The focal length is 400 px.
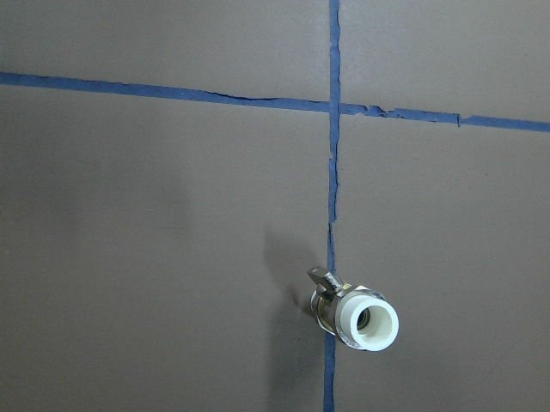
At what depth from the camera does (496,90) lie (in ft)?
1.273

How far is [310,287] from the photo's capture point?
0.343 meters

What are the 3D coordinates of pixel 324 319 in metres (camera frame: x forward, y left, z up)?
(0.296, -0.037, -0.083)

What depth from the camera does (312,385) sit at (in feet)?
1.098

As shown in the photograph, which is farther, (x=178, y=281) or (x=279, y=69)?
(x=279, y=69)

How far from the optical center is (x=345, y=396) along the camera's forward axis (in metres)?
0.339

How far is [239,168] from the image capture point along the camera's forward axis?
34.2cm

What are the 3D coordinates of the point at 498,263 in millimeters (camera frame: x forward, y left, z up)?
(373, -209, -53)

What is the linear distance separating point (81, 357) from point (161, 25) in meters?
0.279

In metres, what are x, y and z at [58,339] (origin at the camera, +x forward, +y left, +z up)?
(0.307, 0.167, -0.102)

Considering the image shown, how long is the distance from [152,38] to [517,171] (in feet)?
1.177

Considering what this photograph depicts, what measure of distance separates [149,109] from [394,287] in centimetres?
26.2

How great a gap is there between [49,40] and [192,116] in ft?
0.426

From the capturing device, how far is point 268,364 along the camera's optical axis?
13.02 inches

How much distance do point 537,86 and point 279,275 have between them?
31.9cm

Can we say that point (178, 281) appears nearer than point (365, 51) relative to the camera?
Yes

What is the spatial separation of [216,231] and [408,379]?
0.695ft

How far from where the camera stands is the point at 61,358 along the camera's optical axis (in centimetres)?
30.7

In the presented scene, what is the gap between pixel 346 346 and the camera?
0.343 m

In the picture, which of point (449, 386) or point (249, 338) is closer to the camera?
point (249, 338)

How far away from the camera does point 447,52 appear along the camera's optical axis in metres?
0.382
